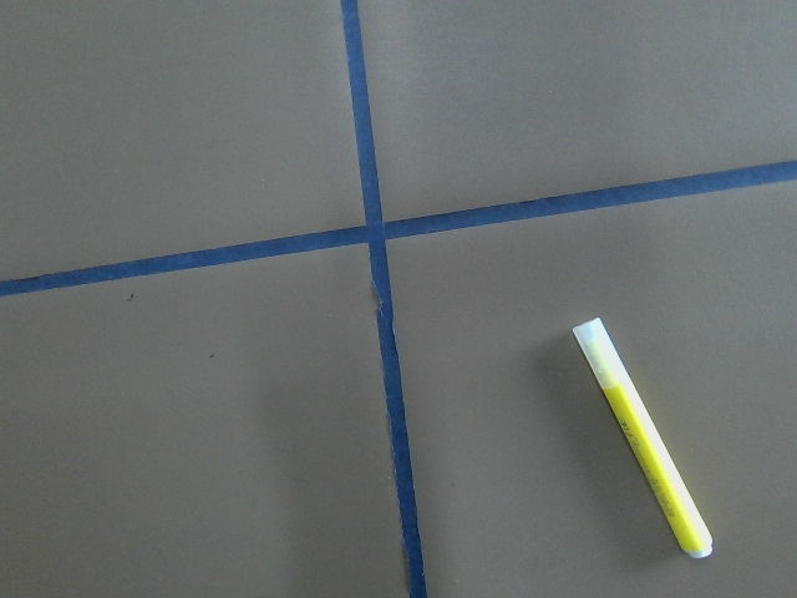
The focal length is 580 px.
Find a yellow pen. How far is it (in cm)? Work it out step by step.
Location: (676, 503)
Edges: (586, 323), (703, 555)
Apparent span = √((703 − 586)² + (555 − 323)²) = 260 px
Real span ≈ 13.2 cm
Distance = focal length × real span / apparent span = 580 × 13.2 / 260 = 29.4 cm
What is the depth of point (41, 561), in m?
0.36
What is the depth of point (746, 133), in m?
0.31
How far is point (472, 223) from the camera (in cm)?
32.9
